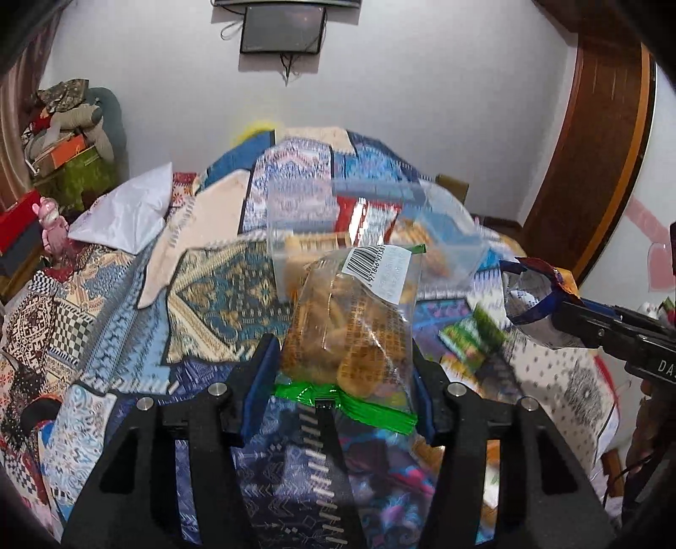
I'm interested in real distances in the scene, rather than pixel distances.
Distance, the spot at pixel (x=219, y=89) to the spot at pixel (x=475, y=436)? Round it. 1.53 meters
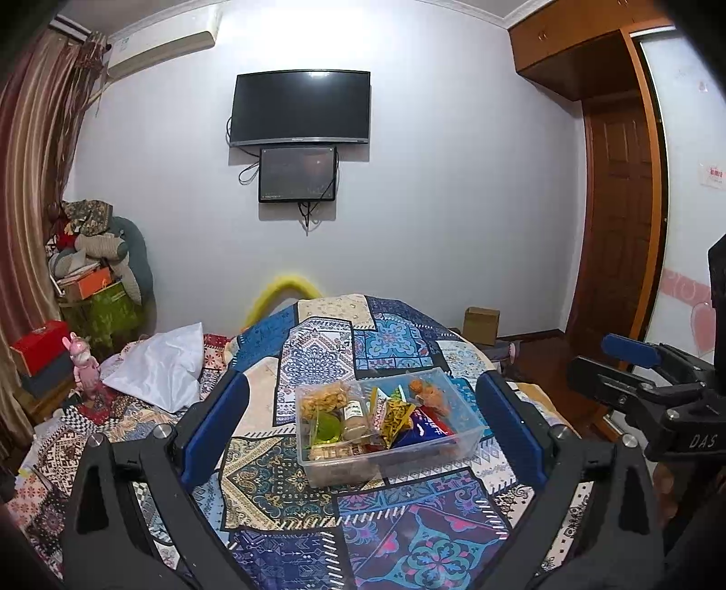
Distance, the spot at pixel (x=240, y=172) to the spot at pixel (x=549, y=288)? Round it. 2.25 meters
